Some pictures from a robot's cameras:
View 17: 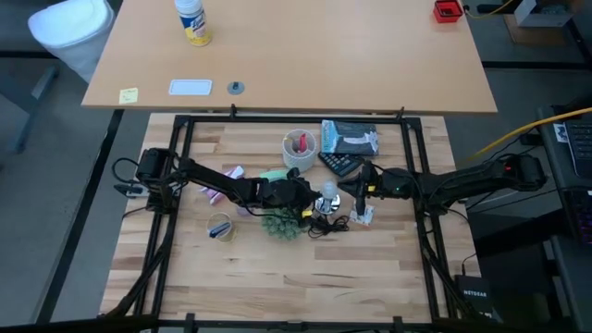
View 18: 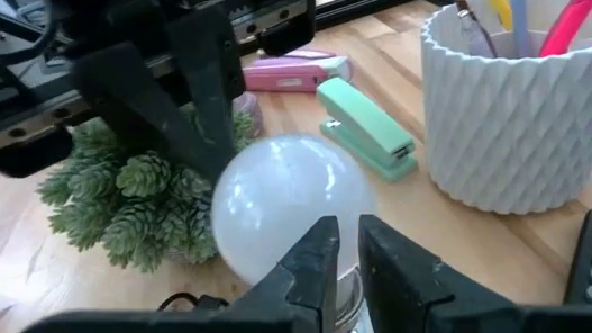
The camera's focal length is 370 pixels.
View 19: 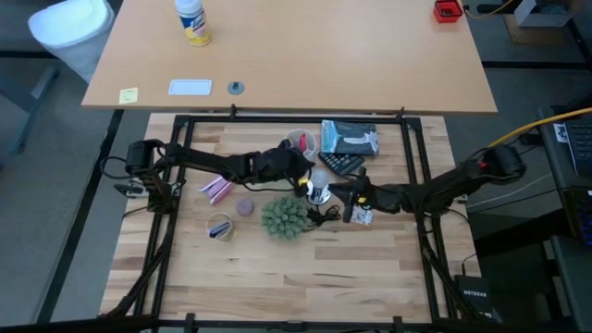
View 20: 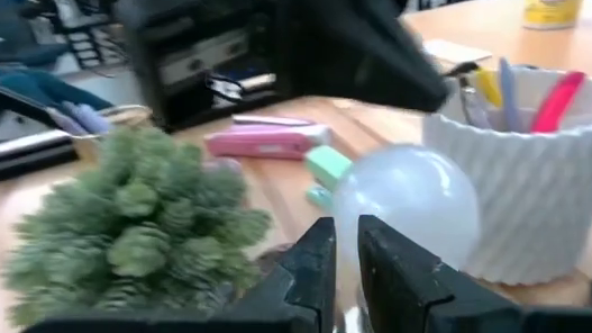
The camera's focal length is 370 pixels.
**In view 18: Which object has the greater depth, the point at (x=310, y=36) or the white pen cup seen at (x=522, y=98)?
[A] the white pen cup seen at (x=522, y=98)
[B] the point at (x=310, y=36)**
B

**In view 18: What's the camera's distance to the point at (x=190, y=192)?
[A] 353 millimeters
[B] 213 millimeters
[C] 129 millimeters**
B

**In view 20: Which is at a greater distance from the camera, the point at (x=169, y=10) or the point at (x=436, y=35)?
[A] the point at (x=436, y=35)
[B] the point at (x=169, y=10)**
A

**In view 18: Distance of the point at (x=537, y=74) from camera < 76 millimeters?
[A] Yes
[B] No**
B

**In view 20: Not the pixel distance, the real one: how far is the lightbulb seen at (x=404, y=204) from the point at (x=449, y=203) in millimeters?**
16 millimeters.

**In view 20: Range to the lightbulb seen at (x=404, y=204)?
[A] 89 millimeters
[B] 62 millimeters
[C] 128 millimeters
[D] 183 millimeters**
C

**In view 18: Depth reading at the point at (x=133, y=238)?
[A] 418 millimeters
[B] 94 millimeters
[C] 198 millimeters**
C

